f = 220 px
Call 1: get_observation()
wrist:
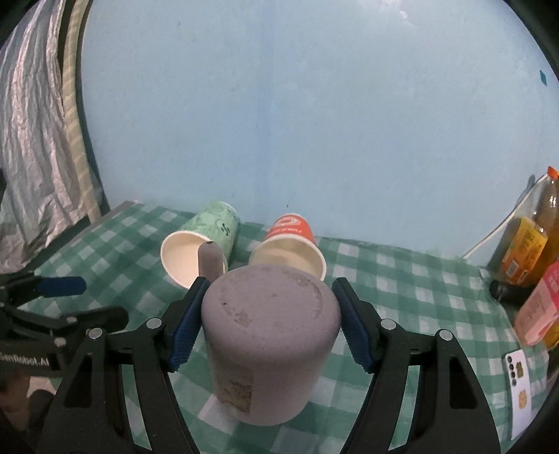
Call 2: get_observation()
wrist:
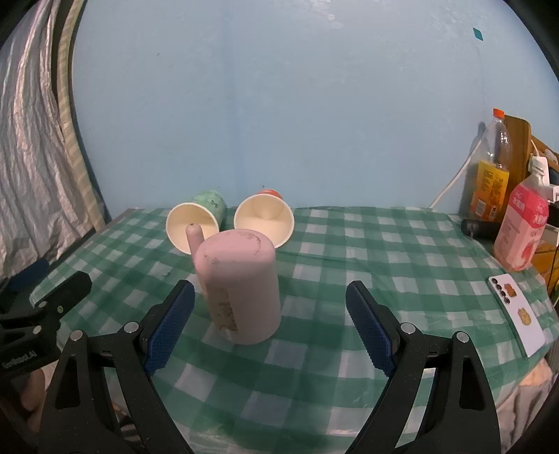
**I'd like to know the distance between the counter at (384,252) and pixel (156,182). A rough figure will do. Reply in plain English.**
About 52 centimetres, straight-line.

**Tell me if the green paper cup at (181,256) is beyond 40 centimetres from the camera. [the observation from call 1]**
no

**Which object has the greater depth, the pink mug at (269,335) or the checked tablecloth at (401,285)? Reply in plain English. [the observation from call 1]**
I'd go with the checked tablecloth.

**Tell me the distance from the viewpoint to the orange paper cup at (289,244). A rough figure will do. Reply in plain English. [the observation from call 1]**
25 centimetres.

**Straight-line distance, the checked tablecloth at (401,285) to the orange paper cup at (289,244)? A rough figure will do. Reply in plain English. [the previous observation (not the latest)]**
Best guess: 19 centimetres.

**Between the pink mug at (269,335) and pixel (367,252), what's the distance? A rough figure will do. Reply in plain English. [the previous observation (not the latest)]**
Around 31 centimetres, point to point.

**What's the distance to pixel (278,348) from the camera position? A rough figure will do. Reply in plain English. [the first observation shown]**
Estimated at 7 centimetres.

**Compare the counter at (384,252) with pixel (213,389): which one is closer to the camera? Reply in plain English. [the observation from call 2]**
Should be pixel (213,389).

